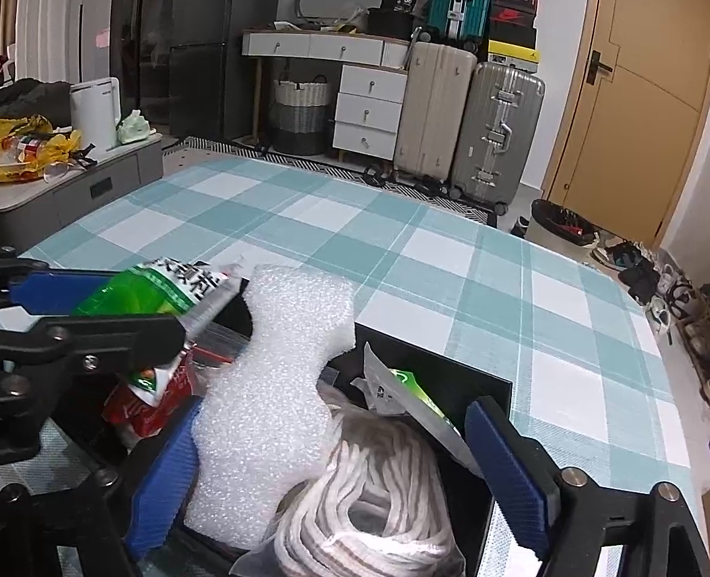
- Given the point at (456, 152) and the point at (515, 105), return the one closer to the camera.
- the point at (515, 105)
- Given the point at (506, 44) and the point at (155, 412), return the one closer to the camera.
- the point at (155, 412)
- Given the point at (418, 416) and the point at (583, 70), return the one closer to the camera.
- the point at (418, 416)
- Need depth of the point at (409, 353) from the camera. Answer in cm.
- 17 cm
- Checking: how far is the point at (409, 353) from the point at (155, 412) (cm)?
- 12 cm
